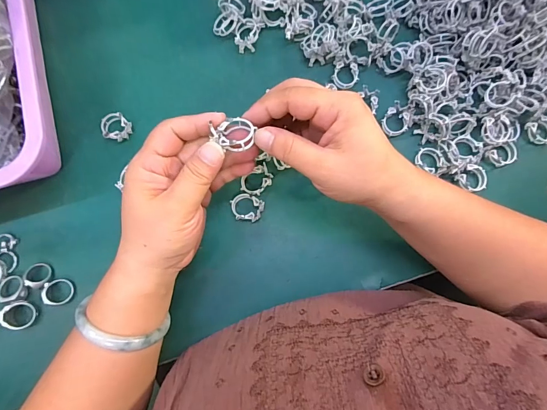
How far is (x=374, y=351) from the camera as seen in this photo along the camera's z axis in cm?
20.0

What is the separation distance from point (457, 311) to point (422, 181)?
3.58 inches

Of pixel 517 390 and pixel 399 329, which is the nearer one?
pixel 517 390

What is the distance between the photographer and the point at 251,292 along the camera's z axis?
31.2 cm

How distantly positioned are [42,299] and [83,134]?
0.163 meters

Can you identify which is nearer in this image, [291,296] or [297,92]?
[297,92]

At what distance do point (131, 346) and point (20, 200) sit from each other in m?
0.206

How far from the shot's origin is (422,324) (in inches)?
8.48

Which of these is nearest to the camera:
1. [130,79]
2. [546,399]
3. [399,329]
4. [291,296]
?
[546,399]

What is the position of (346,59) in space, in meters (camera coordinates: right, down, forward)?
(0.076, -0.150, 0.342)

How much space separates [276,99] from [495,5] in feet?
0.831

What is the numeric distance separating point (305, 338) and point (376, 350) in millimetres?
50

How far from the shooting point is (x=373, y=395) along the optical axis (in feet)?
0.589

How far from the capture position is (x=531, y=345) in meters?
0.187

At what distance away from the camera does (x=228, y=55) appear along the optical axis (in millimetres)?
358

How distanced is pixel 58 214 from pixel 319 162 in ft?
0.882

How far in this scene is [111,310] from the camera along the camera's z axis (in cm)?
23.6

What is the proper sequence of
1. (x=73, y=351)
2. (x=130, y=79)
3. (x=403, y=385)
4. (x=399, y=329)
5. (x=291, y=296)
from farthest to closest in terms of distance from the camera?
(x=130, y=79) → (x=291, y=296) → (x=73, y=351) → (x=399, y=329) → (x=403, y=385)

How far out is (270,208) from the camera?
326mm

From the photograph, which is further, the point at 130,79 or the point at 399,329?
the point at 130,79

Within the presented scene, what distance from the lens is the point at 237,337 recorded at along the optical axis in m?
0.254

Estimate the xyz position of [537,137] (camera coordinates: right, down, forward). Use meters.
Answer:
(0.263, -0.067, 0.330)

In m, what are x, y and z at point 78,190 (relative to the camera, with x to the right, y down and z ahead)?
(-0.194, -0.014, 0.330)
